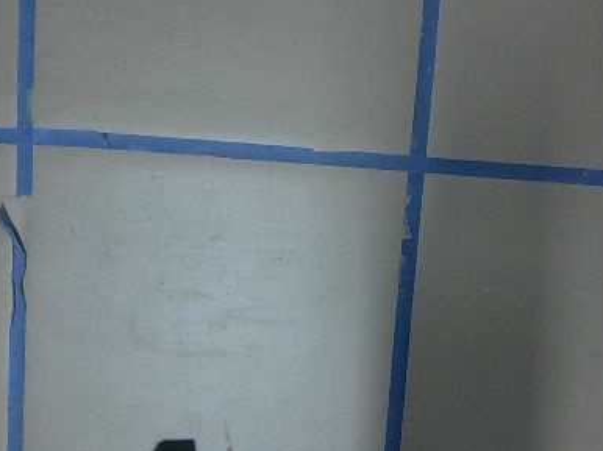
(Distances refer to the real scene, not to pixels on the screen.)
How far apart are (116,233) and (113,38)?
11.8 cm

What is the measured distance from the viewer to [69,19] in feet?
1.437

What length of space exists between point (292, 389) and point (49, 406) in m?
0.155

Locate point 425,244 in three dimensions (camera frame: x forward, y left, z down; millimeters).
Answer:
(438, -76, 11)

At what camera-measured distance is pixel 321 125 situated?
1.420ft

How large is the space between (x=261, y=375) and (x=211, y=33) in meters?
0.212

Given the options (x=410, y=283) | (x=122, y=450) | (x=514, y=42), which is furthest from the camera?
(x=122, y=450)

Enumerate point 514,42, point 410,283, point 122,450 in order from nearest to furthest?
point 514,42, point 410,283, point 122,450

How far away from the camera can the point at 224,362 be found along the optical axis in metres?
0.461

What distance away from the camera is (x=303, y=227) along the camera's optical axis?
0.443 metres

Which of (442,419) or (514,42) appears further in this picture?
(442,419)

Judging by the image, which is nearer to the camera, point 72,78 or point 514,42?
point 514,42

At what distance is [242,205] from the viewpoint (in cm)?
44.5

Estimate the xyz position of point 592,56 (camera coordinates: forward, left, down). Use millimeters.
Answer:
(413, -172, -100)

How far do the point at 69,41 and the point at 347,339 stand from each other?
247 millimetres

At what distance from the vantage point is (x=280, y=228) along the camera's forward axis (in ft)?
1.459

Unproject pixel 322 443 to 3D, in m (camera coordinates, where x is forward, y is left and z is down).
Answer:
(0.463, -0.014, 0.138)

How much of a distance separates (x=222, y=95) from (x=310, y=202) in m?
0.083

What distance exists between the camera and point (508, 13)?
1.356ft

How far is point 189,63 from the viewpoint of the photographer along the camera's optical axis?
1.427ft

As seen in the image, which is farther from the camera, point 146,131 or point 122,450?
point 122,450

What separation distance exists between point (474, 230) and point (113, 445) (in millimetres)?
266

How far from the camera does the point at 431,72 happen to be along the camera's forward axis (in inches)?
16.63
